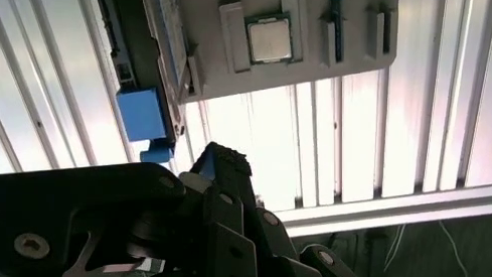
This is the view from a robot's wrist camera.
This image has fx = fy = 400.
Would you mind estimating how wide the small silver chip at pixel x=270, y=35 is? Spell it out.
Thirty-one millimetres.
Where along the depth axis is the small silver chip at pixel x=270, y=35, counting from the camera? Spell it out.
Three hundred fifteen millimetres.
